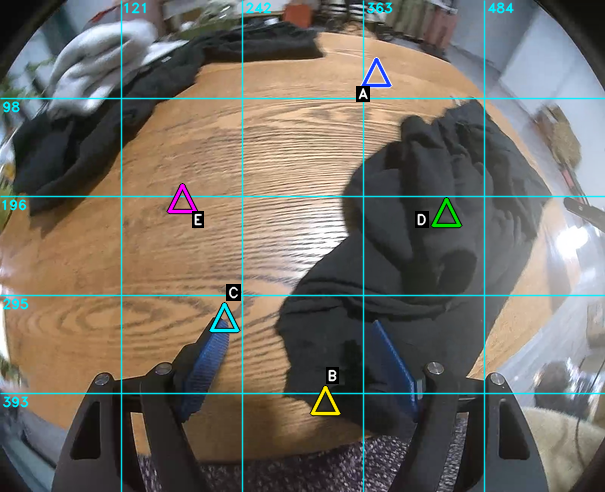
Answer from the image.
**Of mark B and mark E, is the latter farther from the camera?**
Yes

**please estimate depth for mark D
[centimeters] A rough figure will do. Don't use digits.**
Fourteen centimetres

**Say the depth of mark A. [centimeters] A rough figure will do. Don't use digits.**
Thirty centimetres

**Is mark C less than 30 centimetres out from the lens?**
Yes

